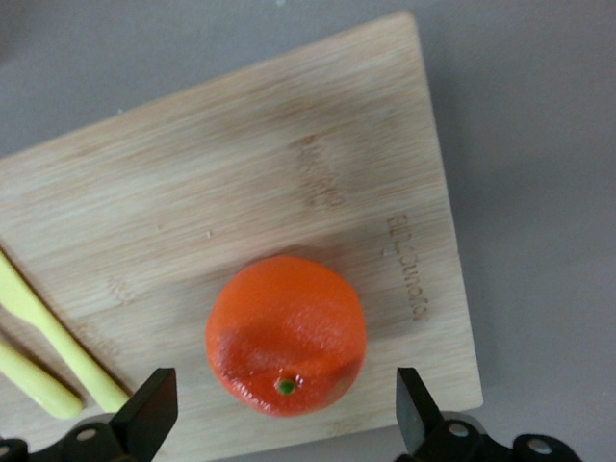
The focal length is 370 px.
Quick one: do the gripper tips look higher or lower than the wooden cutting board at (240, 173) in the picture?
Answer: lower
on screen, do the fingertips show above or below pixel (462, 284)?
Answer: below
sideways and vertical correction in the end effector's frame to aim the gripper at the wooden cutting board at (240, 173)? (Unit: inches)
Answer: 0.9 inches left, then 3.5 inches up
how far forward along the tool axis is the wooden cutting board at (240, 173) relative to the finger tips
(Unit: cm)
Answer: about 1.7 centimeters
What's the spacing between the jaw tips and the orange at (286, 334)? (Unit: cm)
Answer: about 2.5 centimeters
